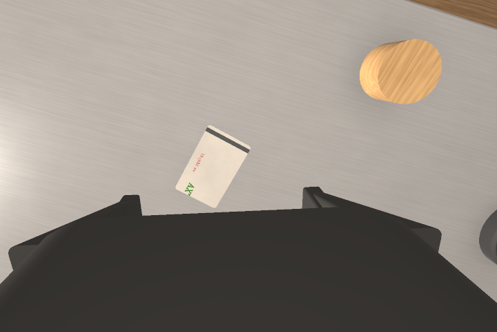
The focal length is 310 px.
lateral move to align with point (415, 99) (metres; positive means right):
0.18
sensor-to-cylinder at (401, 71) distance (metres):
0.28
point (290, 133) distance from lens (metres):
0.34
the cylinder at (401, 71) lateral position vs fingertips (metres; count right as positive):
0.17
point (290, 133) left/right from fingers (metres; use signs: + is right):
0.08
